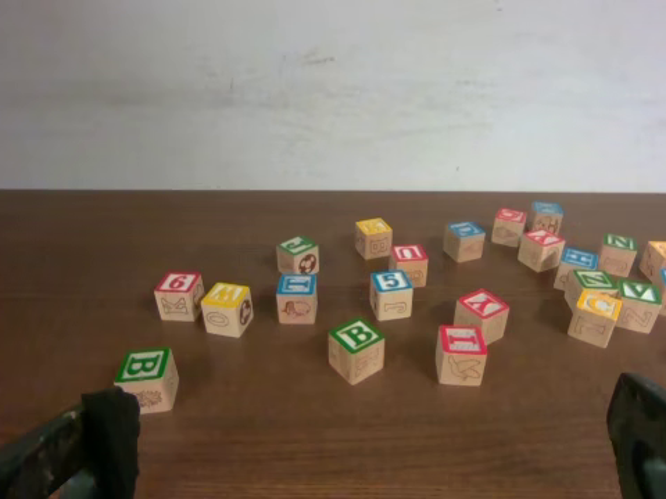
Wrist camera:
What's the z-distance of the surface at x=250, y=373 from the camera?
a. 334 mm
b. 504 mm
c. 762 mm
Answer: a
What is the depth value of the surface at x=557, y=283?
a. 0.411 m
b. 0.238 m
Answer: a
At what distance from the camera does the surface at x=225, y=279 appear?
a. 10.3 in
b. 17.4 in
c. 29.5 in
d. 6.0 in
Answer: b
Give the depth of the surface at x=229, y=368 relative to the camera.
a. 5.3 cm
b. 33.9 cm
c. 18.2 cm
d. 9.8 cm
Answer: b
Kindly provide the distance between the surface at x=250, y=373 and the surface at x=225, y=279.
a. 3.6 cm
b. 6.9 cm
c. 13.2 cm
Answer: c
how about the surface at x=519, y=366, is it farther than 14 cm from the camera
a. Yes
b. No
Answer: a
